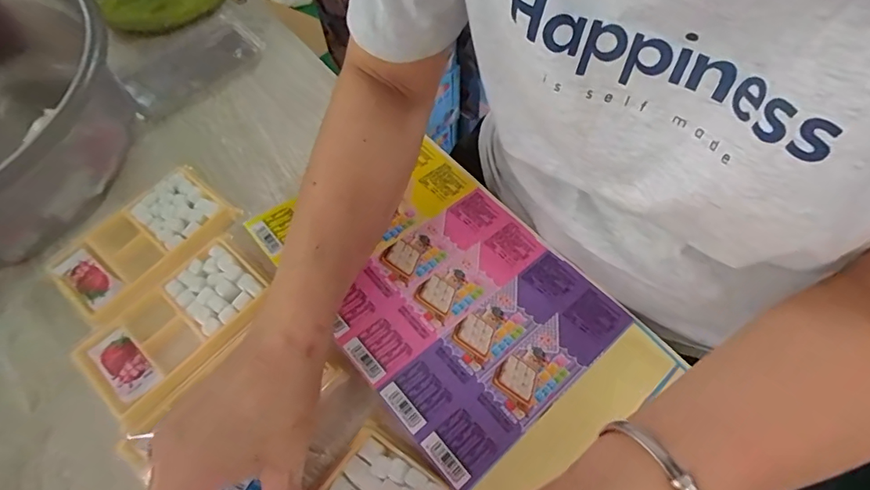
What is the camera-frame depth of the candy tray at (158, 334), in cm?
34.8
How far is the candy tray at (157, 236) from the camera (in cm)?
37.9
